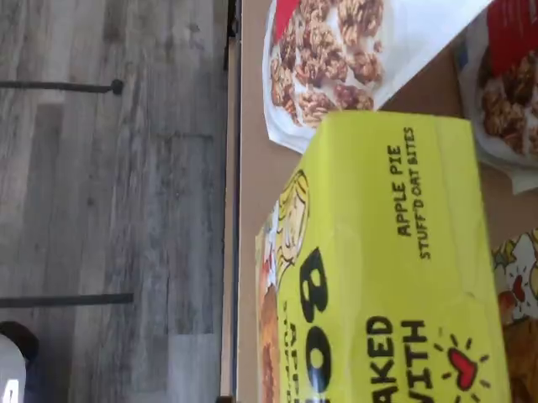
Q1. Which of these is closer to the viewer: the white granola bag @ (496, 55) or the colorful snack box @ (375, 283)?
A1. The colorful snack box

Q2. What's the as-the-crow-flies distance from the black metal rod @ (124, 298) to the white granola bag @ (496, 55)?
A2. 840 millimetres

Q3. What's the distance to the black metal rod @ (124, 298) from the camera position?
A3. 979 millimetres

